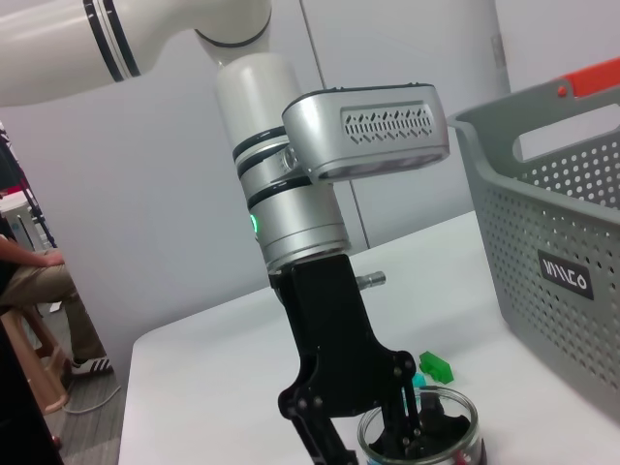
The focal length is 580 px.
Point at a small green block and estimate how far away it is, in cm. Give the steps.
Location: (436, 367)
Opposite edges: (420, 357), (453, 379)
Size in pixels = √((453 − 420)² + (379 − 357)²) = 40 px
True size ≈ 3.3 cm
Distance = focal length × true size ÷ size in pixels = 580 × 3.3 ÷ 40 = 47.9 cm
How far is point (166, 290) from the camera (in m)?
0.84
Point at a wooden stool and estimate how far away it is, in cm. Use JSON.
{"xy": [44, 377], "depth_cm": 248.5}
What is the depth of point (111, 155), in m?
0.78
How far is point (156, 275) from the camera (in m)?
0.83
